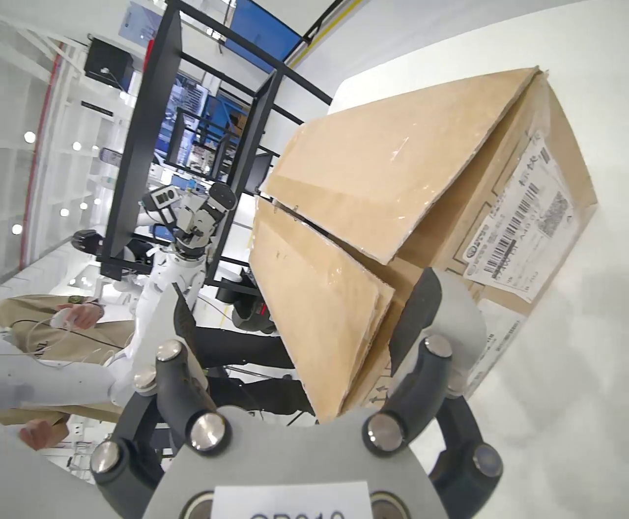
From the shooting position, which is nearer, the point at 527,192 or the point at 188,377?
the point at 188,377

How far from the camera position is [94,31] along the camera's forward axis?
88.22 inches

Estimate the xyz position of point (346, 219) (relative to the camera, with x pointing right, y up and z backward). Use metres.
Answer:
(0.023, 0.019, -0.170)

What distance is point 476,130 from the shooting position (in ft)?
0.378

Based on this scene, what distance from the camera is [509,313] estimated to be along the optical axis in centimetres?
18.1

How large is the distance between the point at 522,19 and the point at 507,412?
17.92 inches

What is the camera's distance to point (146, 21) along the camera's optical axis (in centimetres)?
241.6

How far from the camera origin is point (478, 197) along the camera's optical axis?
0.120 m

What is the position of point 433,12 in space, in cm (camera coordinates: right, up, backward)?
(70.4, 138.2, -130.9)

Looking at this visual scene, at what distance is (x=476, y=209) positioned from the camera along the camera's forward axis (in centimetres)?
12.3

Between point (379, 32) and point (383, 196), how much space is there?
230.0 centimetres

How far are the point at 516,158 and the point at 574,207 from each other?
0.314 feet

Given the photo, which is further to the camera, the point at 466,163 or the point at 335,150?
the point at 335,150

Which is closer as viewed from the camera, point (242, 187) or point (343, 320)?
point (343, 320)

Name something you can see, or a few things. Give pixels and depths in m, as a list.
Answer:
- printed label [521, 227]: 0.143 m

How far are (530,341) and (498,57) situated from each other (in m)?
0.350

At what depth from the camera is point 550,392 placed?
17.5 centimetres

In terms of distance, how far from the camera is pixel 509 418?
7.61 inches
